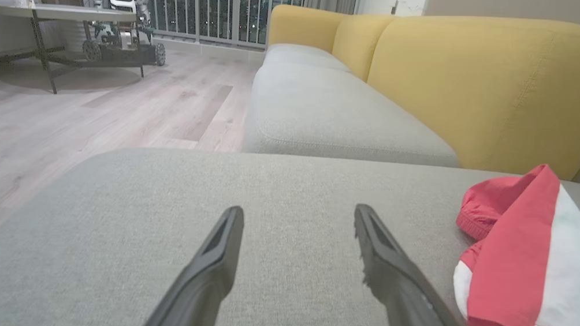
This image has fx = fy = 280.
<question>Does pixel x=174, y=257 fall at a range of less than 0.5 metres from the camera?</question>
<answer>Yes</answer>
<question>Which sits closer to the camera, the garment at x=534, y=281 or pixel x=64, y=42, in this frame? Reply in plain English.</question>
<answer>The garment at x=534, y=281, I think.</answer>
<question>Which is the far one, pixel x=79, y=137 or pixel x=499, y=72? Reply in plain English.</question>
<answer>It would be pixel x=79, y=137.</answer>
